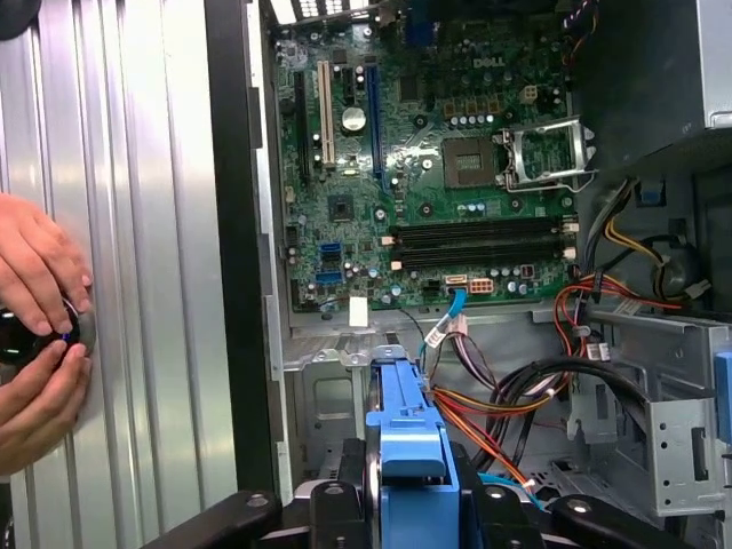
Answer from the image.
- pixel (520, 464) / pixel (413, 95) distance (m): 0.33
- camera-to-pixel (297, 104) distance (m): 0.38
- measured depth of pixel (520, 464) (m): 0.40
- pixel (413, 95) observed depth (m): 0.39
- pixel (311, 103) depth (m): 0.38
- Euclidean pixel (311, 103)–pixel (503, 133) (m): 0.16
